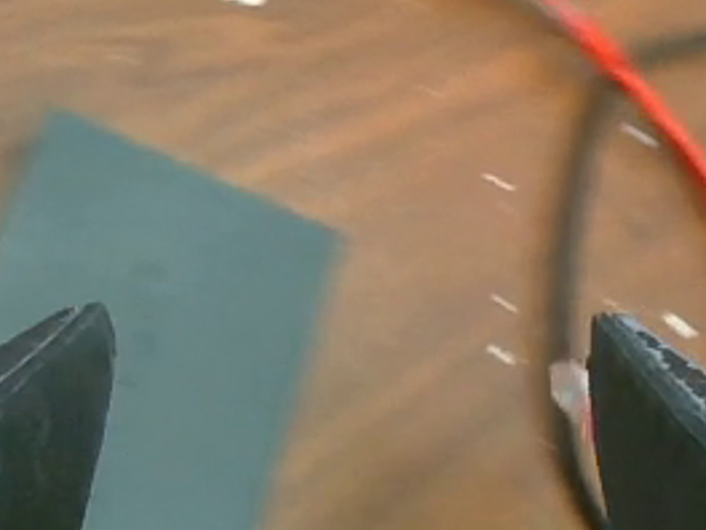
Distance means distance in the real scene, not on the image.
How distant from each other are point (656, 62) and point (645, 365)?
14.62 inches

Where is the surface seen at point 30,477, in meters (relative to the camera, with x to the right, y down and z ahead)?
(-0.036, 0.024, 0.121)

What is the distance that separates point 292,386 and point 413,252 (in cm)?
8.2

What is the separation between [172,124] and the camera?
351 mm

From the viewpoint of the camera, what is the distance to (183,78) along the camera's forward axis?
1.170ft

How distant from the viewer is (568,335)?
39.8 centimetres

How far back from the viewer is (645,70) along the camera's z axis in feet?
1.503

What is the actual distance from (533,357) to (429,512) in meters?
0.072

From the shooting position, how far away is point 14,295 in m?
0.289

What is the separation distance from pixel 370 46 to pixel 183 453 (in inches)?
6.85

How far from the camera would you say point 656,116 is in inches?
17.63

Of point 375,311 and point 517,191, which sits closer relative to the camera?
point 375,311

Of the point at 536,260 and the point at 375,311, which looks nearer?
the point at 375,311

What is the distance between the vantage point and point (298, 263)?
0.330 meters

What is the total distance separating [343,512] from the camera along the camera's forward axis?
0.341 m

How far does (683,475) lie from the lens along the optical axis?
0.342ft

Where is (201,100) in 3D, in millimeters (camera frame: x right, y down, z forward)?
(-52, -57, 357)

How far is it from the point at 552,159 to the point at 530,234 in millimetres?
37

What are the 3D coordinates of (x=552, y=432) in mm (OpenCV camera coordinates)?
(73, 60, 383)

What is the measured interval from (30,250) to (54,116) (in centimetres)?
4.1
